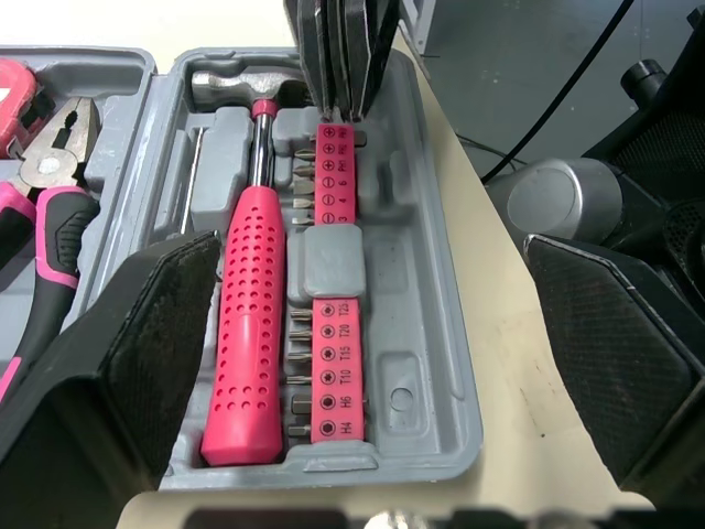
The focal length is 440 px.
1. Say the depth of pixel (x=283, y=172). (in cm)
Estimated at 18.6 centimeters.
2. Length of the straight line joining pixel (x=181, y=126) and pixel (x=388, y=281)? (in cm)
approx 11.6 centimeters
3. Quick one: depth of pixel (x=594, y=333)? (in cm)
About 7.2 centimeters from the camera.
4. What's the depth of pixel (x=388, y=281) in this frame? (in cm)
Around 16.5 centimeters.
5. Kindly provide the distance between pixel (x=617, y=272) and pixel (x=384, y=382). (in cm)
It comes to 9.6 centimeters.
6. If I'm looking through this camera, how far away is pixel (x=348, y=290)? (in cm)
Approximately 14.7 centimeters.
